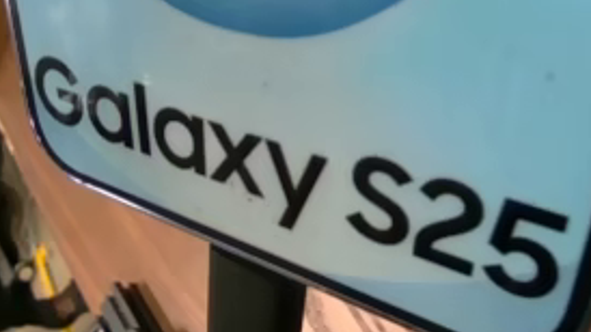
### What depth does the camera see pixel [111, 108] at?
about 78 mm

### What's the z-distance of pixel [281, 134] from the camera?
about 66 mm

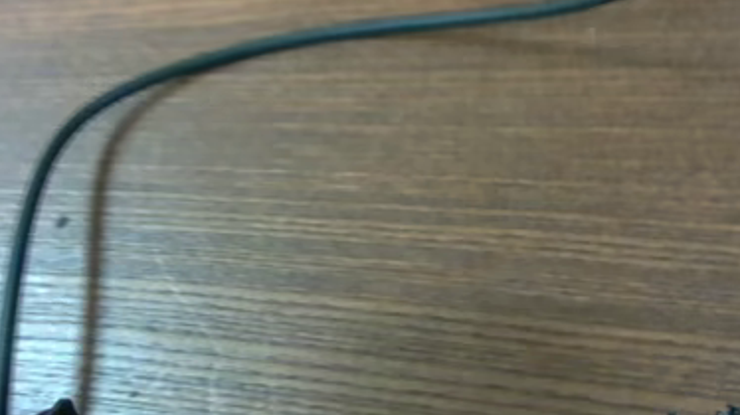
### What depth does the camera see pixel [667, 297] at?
about 131 mm

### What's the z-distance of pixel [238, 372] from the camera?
about 142 mm

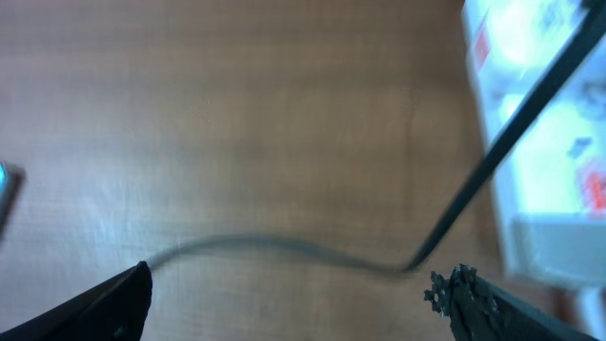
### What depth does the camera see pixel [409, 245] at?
about 180 mm

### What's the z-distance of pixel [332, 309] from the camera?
about 172 mm

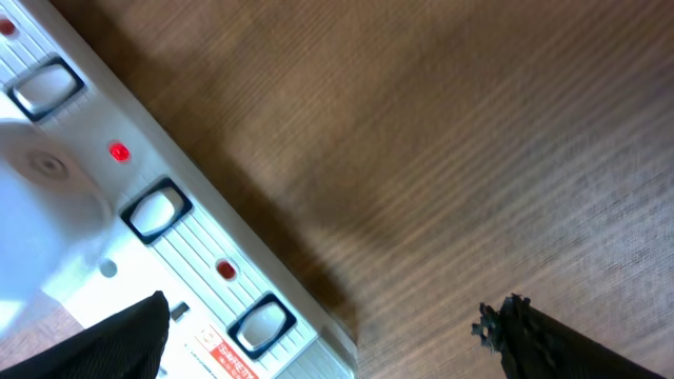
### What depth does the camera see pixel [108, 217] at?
about 106 mm

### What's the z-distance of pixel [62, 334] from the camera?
about 156 mm

